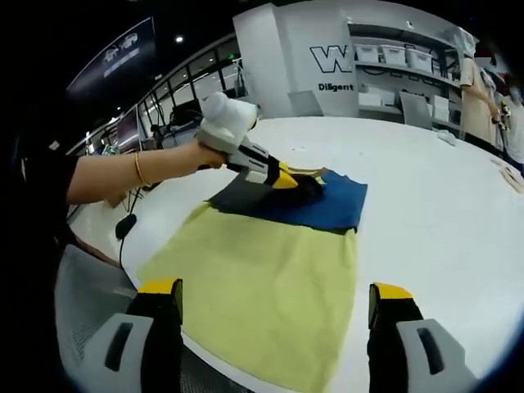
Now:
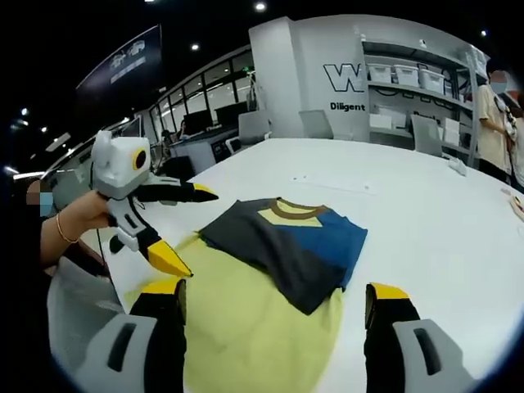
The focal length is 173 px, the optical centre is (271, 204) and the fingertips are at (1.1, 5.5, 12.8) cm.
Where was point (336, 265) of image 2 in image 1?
[344, 213]
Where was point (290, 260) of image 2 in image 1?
[301, 212]
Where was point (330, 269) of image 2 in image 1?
[339, 217]
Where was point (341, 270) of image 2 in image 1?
[350, 216]
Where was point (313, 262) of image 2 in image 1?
[323, 211]
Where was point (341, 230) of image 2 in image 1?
[343, 186]
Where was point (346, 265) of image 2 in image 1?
[353, 212]
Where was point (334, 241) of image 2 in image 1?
[338, 194]
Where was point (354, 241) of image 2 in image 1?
[356, 194]
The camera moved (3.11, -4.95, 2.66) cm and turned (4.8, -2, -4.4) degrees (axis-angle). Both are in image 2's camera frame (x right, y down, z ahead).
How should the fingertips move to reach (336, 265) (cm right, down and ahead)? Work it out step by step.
Match in image 1: (344, 213)
Lens distortion: too large to triangulate
Estimated depth ≈ 24.9 cm
Right of the camera ≈ 10.2 cm
Down from the camera ≈ 9.7 cm
From the fingertips = (right, down, depth) - fingertips = (10.2, 9.7, 24.9) - (1.1, 5.5, 12.8) = (9.1, 4.2, 12.1) cm
Between the fingers? no
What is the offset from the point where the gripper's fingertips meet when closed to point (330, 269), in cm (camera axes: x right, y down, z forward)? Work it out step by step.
Match in image 1: (339, 217)
Lens distortion: too large to triangulate
Estimated depth ≈ 24.6 cm
Right of the camera ≈ 9.2 cm
Down from the camera ≈ 10.1 cm
From the fingertips = (right, down, depth) - fingertips = (9.2, 10.1, 24.6) - (1.1, 5.5, 12.8) = (8.1, 4.6, 11.8) cm
Between the fingers? no
